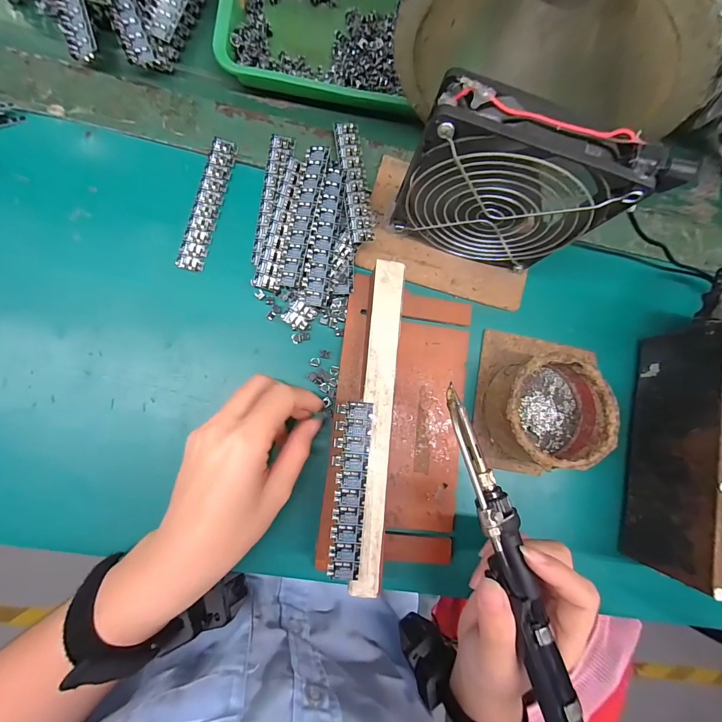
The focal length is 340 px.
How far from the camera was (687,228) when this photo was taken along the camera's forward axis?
0.32m

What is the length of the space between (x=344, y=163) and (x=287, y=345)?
0.15 m

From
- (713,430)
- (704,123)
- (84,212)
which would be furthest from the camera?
(704,123)

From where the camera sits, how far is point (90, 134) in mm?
263

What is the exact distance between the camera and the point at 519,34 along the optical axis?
255 millimetres

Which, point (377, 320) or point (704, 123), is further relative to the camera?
point (704, 123)

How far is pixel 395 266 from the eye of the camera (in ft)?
0.79

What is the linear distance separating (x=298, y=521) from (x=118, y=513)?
0.12 meters

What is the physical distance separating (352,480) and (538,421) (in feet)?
0.51

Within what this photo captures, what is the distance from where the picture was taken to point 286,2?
301 millimetres

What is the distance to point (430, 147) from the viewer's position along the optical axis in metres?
0.19

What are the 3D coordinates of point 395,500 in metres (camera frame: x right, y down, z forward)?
(0.025, 0.103, 0.252)

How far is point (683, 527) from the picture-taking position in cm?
23.2

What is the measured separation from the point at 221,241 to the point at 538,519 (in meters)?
0.34

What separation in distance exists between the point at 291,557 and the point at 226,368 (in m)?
0.15

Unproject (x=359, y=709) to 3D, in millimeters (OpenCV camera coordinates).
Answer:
(-1, 213, 206)

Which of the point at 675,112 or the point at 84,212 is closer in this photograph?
the point at 675,112

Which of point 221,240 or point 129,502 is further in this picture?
point 221,240

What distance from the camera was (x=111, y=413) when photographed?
0.24 meters

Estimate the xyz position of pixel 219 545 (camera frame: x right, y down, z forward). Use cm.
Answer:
(-7.4, 9.7, 17.6)

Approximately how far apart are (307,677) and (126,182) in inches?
14.74

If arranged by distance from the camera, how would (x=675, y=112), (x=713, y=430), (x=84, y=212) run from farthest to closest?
(x=84, y=212)
(x=713, y=430)
(x=675, y=112)

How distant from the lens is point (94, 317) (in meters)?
0.25
